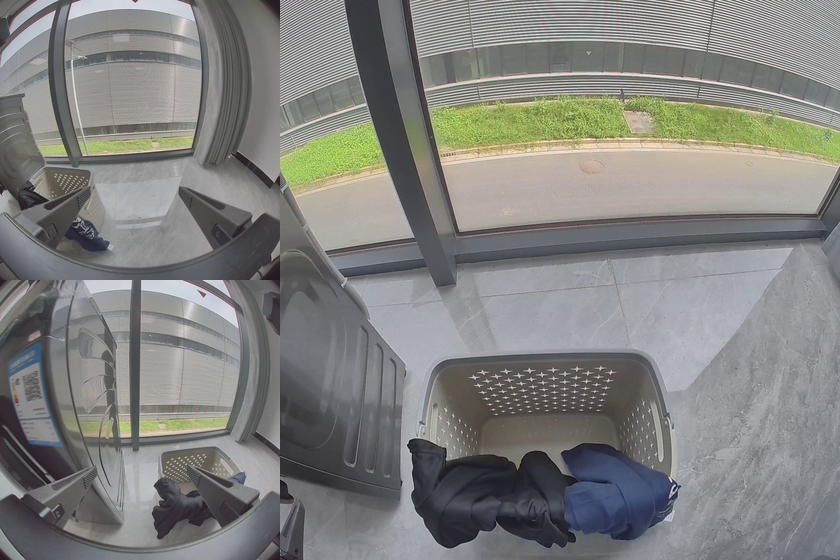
**Give the depth of the spot at 80,151 relative to the camera. Answer in meters. Round it. Just the number.**
1.00

**Can you tell how far the spot at 165,154 is from the camera, in meters? Round it. Just the number.**
1.11

**Need the farther of the spot at 82,84 and the basket at 62,179 from the camera.**
spot at 82,84

**Which lies at the greater depth: the spot at 79,89 or the spot at 169,161?**
spot at 169,161

